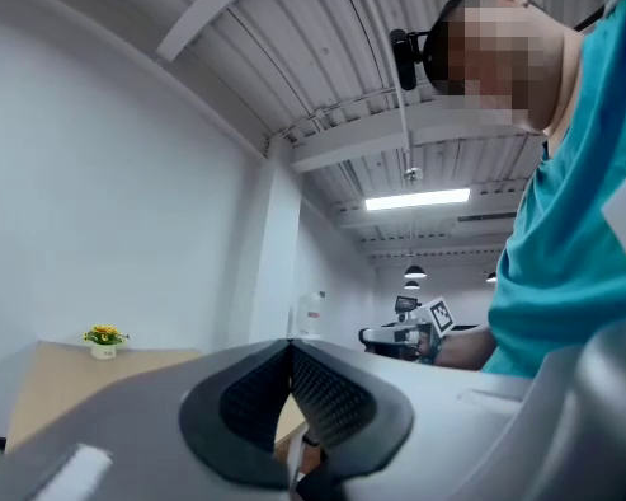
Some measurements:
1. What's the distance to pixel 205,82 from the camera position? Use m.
1.00 m
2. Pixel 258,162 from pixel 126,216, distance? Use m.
1.29 m
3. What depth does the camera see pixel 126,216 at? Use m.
0.72 m
